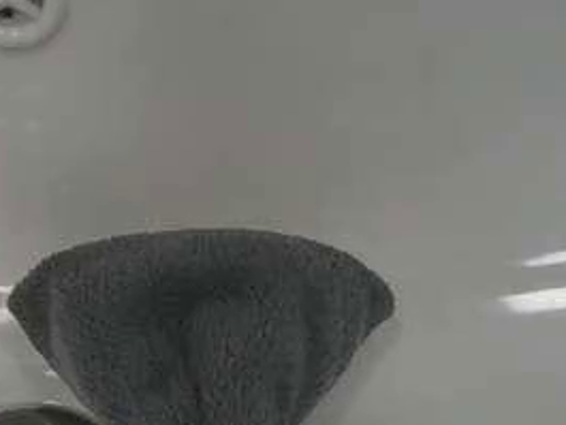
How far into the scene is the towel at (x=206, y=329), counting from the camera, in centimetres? 18.1 centimetres
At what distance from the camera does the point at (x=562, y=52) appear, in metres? 0.220 metres
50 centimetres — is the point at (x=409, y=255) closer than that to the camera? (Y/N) Y
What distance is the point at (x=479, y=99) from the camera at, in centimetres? 22.7 centimetres
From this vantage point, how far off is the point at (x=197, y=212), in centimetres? 24.1 centimetres
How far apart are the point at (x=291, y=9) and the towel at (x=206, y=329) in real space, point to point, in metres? 0.082 metres
